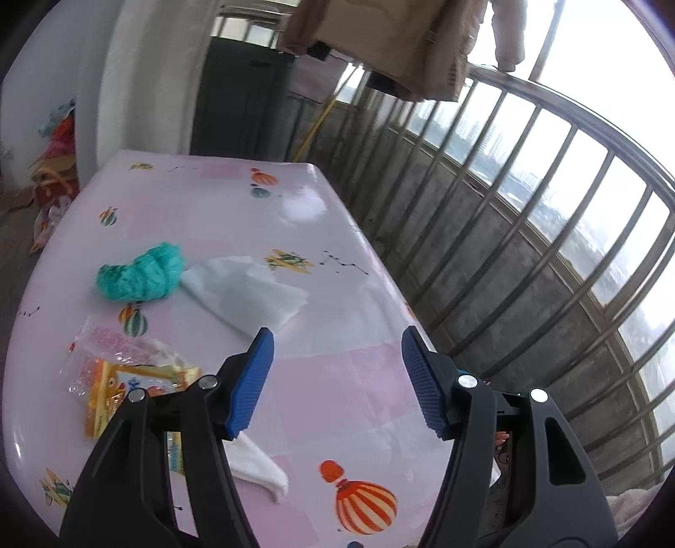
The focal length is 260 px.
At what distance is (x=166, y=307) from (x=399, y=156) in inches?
50.92

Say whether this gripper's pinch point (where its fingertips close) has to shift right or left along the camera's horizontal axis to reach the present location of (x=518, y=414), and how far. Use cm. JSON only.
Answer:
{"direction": "right", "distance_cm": 5.9}

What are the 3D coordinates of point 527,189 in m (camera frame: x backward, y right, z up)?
(-0.663, 0.627, 0.272)

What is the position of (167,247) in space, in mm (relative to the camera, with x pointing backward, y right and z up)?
(-249, -194, 27)

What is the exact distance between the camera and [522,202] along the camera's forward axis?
0.688 m

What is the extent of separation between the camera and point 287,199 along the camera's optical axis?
0.505 metres

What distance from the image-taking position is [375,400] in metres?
0.259

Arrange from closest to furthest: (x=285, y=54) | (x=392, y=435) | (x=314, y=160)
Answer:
1. (x=392, y=435)
2. (x=285, y=54)
3. (x=314, y=160)

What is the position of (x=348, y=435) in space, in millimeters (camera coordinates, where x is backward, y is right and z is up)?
(-220, 11, -162)

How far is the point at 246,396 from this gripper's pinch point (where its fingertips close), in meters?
0.062

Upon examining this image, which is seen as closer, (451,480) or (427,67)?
(451,480)

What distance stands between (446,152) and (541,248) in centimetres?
57.7

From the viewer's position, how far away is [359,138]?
60.08 inches

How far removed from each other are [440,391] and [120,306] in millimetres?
318

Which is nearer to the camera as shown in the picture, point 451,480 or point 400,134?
point 451,480

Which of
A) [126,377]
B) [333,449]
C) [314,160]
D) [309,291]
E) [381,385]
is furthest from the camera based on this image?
[314,160]

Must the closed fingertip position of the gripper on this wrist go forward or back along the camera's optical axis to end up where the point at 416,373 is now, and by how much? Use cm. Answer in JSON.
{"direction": "back", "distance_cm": 3.6}

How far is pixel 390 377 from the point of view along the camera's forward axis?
28.7cm

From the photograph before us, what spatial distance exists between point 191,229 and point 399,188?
3.658ft

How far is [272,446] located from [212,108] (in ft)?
3.225

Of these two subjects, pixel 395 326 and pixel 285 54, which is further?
pixel 285 54

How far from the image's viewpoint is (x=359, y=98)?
1.461 m

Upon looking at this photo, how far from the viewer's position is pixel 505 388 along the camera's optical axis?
780 mm

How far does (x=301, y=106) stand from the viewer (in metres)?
1.360

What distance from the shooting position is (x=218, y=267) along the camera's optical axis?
306mm

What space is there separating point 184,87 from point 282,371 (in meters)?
0.867

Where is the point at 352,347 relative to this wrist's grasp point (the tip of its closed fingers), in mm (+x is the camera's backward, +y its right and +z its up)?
(-172, 18, -57)
